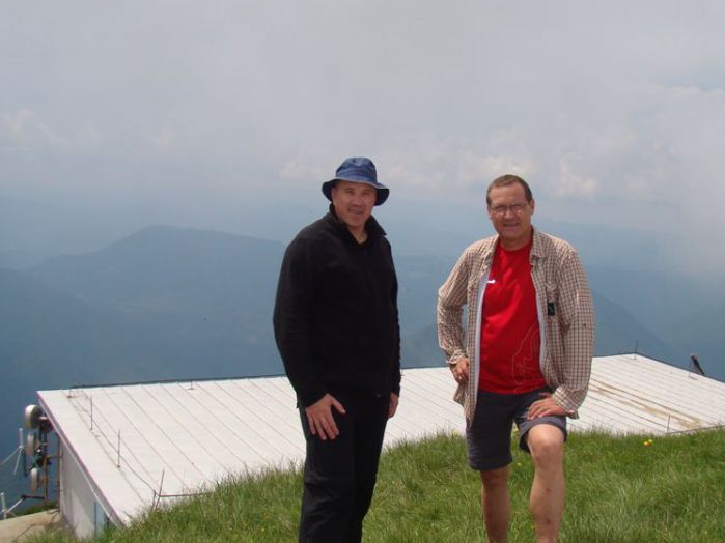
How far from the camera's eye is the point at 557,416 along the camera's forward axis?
3559mm

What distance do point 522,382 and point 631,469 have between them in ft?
12.1

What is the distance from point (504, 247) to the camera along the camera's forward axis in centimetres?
388

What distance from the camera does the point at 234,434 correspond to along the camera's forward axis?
36.4 feet

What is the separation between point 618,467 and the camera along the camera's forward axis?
22.4 feet

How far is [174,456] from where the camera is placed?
32.9 ft

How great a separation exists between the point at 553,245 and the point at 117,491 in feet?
23.5

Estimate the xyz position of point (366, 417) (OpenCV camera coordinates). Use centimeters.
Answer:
(2, 73, 347)

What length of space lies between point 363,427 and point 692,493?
10.5ft

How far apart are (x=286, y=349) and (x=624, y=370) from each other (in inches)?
563

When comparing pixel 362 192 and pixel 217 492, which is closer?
pixel 362 192

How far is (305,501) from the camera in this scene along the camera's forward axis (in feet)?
11.4

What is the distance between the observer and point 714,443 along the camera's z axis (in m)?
7.45

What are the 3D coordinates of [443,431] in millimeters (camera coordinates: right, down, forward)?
(1204, 2383, 10217)

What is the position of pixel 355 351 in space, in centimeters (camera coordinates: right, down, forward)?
(-3, 39, 337)

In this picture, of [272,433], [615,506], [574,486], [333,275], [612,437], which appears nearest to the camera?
[333,275]

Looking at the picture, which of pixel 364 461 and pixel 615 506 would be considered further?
pixel 615 506

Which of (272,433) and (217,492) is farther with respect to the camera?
(272,433)

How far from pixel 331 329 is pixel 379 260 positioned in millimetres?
465

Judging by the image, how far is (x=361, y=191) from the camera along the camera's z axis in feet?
10.9

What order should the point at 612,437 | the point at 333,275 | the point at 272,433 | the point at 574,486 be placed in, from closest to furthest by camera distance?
1. the point at 333,275
2. the point at 574,486
3. the point at 612,437
4. the point at 272,433

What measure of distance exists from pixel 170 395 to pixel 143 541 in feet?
28.1

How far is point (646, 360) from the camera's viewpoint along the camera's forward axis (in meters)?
16.9
